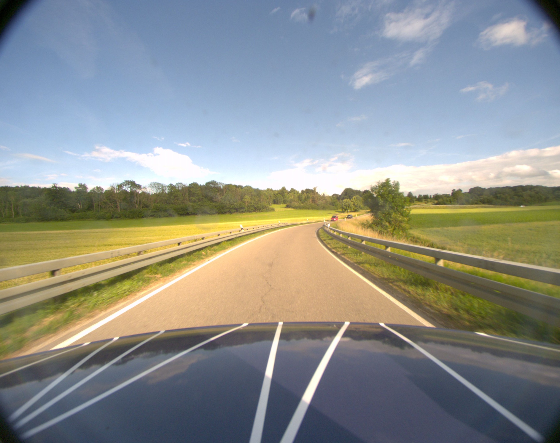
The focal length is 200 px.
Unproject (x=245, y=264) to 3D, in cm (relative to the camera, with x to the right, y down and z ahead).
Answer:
(-133, 154, 740)

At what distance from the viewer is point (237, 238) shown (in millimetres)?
13240

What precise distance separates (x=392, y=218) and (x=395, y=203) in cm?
174

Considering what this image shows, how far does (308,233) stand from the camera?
2330 cm

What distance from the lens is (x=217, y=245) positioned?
33.5ft

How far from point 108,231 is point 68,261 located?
50.8 m

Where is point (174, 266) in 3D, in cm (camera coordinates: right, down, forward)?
(-369, 146, 678)

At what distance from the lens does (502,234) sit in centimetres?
3902

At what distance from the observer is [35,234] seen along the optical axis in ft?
218

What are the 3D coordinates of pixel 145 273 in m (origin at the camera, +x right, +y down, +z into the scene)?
(-3.59, 1.31, 5.22)

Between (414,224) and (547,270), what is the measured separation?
47302 millimetres

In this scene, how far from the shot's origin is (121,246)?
3989cm

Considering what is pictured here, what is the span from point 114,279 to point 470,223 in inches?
3201

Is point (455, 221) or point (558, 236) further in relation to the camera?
point (455, 221)

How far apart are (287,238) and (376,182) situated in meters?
15.3

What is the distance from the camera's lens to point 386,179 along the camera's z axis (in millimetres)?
23363

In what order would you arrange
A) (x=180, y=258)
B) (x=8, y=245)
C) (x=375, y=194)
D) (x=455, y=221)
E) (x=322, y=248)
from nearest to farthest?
(x=180, y=258) < (x=322, y=248) < (x=375, y=194) < (x=8, y=245) < (x=455, y=221)

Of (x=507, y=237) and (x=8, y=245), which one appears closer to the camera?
(x=507, y=237)

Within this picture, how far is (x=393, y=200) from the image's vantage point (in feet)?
73.7

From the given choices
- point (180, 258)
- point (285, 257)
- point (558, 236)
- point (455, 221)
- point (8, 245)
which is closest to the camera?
point (180, 258)

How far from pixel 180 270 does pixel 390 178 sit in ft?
80.6

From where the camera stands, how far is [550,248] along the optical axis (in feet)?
89.1

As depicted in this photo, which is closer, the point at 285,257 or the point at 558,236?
the point at 285,257
